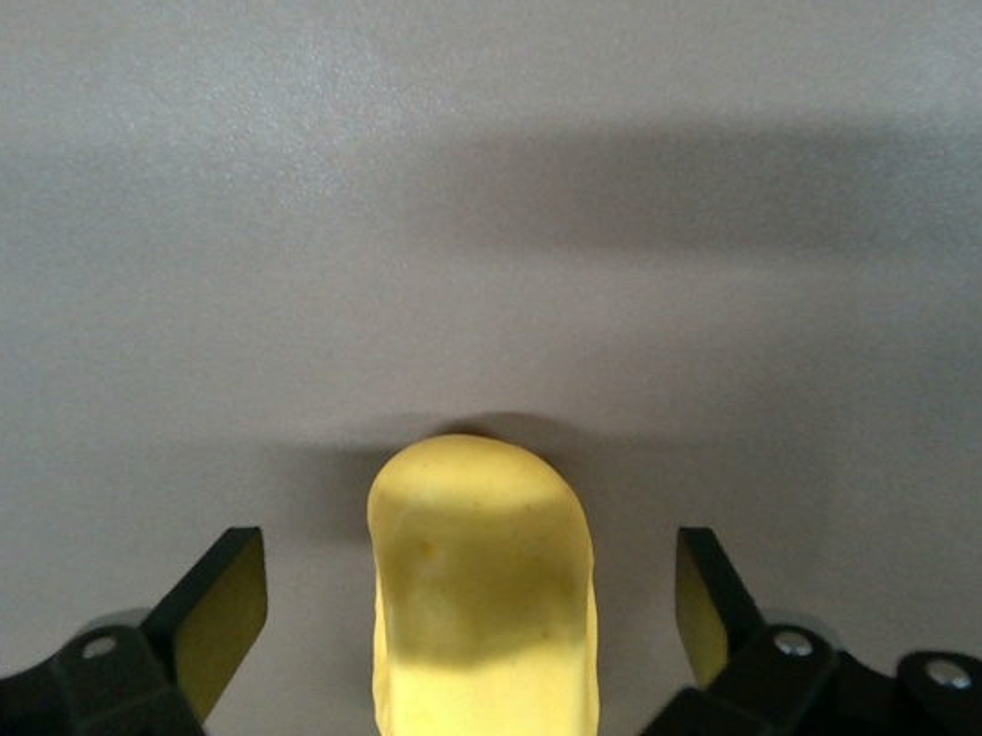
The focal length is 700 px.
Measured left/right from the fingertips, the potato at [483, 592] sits 0.004 meters right.
